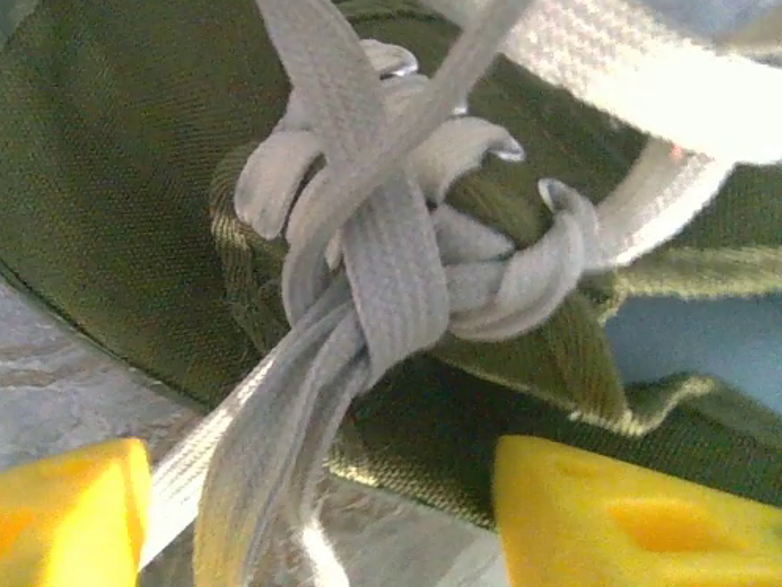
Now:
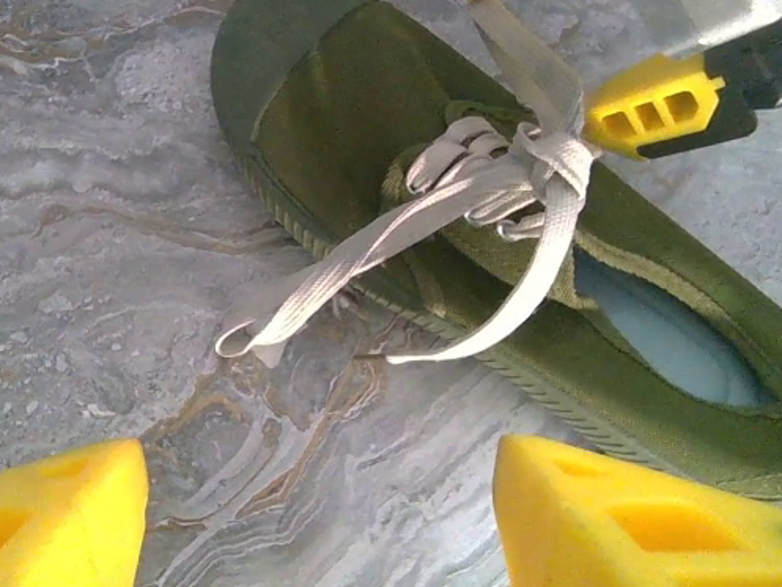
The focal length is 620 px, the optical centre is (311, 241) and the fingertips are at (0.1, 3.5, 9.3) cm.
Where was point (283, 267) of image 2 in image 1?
[123, 393]
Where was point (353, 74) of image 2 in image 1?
[111, 23]
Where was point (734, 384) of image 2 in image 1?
out of view
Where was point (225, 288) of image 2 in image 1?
[37, 450]
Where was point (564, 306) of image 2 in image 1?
[610, 432]
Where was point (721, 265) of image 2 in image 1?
out of view
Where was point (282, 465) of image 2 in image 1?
out of view
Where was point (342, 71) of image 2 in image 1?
[91, 22]
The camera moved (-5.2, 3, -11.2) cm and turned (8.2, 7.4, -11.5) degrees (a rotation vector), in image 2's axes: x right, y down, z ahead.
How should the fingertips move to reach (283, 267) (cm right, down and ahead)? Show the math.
In image 1: (123, 393)
Lens distortion: small
Corrected for the turn = (123, 393) rotated by (-8.2, -7.4, 11.5) degrees = (-18, 448)
Disparity in x = -18 - 283 = -301 px
Pixels from centre = -18 - 311 = -329 px
Depth = (focal length * move right - pixels from centre * move ahead) / disparity = (620 * (-5.2) - (-329) * (-11.2)) / (-301) = (-3224 - 3684.8) / (-301) = -6908.8 / (-301) = 23.0 cm
Right of the camera = (x - centre x) * depth / focal length = (283 - 311) * 23.0 / 620 = -1.0 cm
Down from the camera = (y - centre y) * depth / focal length = (267 - 241) * 23.0 / 620 = 1.0 cm
From the fingertips = (right, down, depth) - fingertips = (-1.0, 1.0, 23.0) - (0.1, 3.5, 9.3) = (-1.1, -2.5, 13.7) cm
Is that point where the fingertips would close? no
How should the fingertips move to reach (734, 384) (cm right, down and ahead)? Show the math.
In image 1: out of view, so can't triangulate
Estimated depth ≈ 20.4 cm
Right of the camera ≈ 14.1 cm
Down from the camera ≈ 4.8 cm
From the fingertips = (right, down, depth) - fingertips = (14.1, 4.8, 20.4) - (0.1, 3.5, 9.3) = (14.0, 1.3, 11.1) cm
Is that point where the fingertips would close? no
